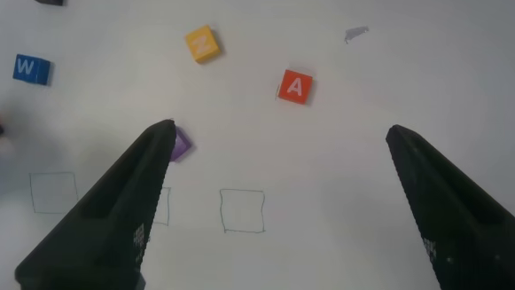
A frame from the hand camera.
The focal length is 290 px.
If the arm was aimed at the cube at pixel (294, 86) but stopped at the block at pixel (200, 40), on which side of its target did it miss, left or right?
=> left
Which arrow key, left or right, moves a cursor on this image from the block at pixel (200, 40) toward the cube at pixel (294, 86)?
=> right
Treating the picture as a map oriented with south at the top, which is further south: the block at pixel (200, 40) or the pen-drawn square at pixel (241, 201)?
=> the block
